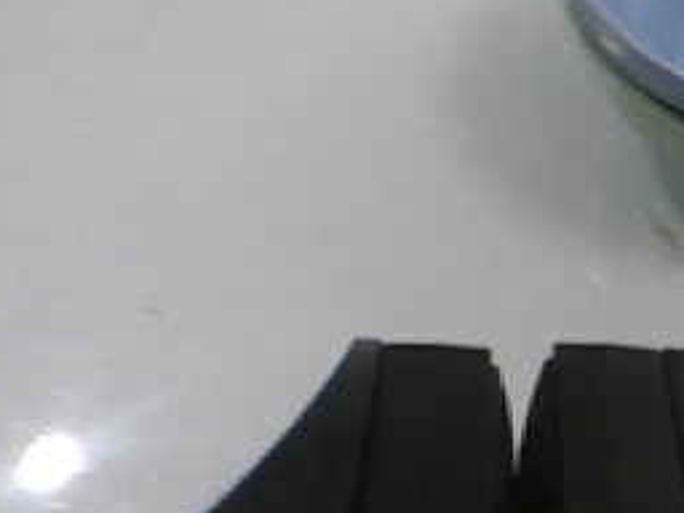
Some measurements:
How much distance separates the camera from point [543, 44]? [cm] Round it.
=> 45
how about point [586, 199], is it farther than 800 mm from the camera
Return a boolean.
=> False
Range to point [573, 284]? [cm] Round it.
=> 40
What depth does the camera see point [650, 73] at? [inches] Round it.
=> 14
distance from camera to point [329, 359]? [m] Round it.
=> 0.40
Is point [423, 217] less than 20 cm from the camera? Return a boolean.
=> False
